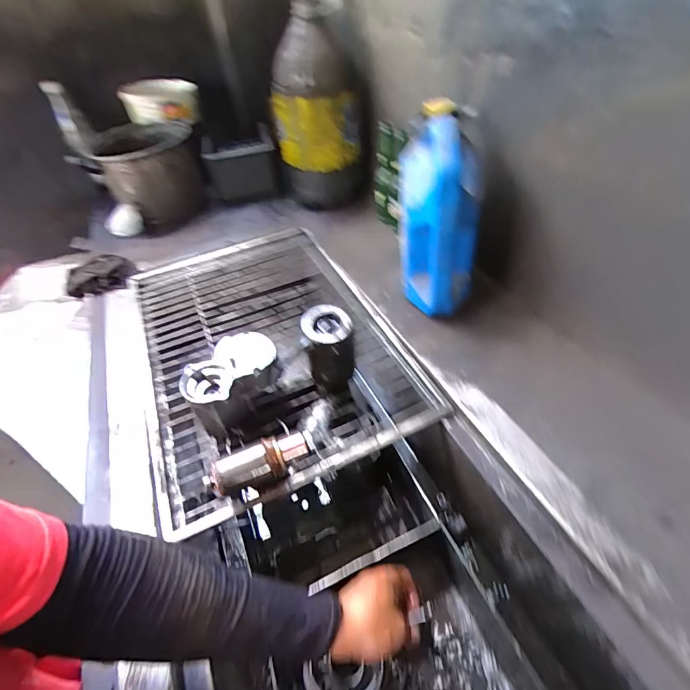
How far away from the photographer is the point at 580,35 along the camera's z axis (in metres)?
0.457

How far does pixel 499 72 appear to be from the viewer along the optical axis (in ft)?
1.882

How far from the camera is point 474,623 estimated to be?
1.743 ft

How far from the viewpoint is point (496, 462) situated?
1.702 ft

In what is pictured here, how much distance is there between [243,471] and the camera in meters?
0.491

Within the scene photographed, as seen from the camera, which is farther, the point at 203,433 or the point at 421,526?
the point at 203,433

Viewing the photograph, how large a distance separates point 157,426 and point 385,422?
13.91 inches

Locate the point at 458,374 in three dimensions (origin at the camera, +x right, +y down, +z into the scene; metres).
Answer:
(0.182, 0.047, 0.608)

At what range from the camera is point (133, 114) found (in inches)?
43.57

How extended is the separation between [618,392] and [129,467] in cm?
69.8

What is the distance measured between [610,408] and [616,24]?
45.4 cm

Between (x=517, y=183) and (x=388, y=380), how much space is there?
39.0 cm

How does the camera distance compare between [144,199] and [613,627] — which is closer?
[613,627]

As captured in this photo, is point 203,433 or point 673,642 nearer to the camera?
point 673,642

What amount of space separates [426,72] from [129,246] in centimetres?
87.4

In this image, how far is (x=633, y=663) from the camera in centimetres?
36.5

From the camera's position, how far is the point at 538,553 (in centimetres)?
46.5

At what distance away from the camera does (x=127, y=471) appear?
1.809ft

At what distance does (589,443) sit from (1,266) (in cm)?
179.8

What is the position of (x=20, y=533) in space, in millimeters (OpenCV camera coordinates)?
(-218, 127, 255)

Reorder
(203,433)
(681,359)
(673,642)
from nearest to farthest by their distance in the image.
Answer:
(673,642) < (681,359) < (203,433)

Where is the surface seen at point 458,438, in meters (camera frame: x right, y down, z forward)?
(0.168, 0.138, 0.560)

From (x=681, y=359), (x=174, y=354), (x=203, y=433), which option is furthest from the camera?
(x=174, y=354)
